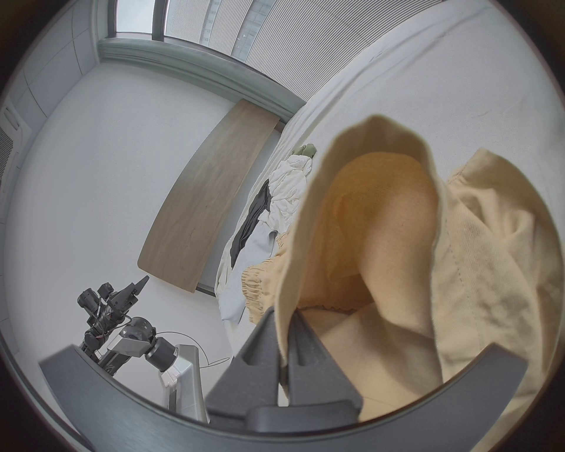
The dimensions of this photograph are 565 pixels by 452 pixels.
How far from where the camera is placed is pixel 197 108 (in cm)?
96.6

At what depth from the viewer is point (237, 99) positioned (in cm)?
108.4

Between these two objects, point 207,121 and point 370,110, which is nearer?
point 370,110

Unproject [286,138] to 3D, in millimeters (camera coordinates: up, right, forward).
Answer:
(536, 29, 847)

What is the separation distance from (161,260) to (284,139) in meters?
1.069

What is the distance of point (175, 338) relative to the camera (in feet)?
2.348

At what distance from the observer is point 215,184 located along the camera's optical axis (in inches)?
36.16

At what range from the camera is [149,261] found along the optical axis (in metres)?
0.704

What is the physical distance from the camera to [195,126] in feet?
3.123

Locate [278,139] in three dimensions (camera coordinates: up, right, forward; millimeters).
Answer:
(801, -32, 1276)

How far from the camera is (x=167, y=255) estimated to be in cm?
75.4

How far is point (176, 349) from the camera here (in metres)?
0.299

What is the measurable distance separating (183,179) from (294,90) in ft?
3.607

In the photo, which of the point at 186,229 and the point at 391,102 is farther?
the point at 186,229

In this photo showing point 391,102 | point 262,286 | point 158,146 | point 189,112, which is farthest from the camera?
point 189,112

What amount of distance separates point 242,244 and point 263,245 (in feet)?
0.442

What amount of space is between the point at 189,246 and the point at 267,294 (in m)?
0.870

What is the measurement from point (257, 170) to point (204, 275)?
2.715ft

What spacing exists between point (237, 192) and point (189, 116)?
2.594 feet

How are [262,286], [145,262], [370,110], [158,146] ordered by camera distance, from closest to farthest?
[262,286], [370,110], [145,262], [158,146]

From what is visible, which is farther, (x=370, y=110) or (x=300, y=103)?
(x=300, y=103)

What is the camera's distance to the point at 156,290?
0.720 metres

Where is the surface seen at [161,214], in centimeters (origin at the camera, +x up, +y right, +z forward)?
(7.3, -71.8, 76.6)
